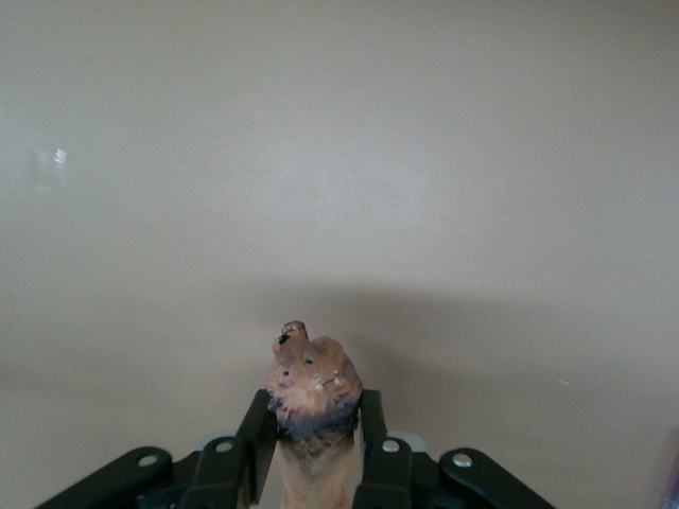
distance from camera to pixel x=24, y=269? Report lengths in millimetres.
319 millimetres
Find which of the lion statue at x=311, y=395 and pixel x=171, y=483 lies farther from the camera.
the lion statue at x=311, y=395
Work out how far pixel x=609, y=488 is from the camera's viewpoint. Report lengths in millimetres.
296 millimetres
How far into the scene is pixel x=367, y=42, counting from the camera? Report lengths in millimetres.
291 millimetres
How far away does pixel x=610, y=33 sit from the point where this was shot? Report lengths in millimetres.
279 millimetres
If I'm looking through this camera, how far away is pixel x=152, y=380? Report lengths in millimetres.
316 millimetres
